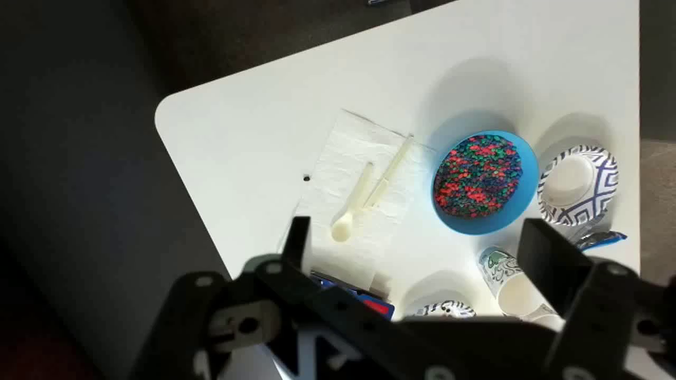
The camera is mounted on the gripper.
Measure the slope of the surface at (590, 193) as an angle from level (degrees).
43
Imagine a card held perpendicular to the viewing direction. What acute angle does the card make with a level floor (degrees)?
22
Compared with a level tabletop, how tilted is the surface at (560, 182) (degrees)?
0
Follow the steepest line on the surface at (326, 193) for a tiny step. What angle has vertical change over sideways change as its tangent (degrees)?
0
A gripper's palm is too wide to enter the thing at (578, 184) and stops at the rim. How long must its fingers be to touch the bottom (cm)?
3.4
